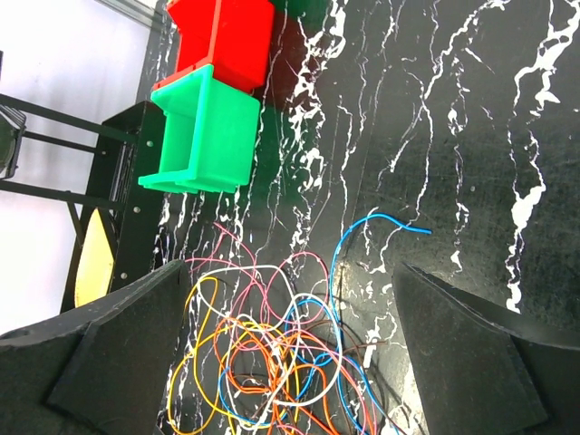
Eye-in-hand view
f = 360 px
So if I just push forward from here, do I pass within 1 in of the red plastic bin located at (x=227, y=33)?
No
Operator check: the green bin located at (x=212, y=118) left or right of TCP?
Left
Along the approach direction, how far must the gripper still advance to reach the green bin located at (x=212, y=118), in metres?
0.238 m
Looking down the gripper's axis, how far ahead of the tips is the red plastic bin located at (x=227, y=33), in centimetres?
31.2 cm
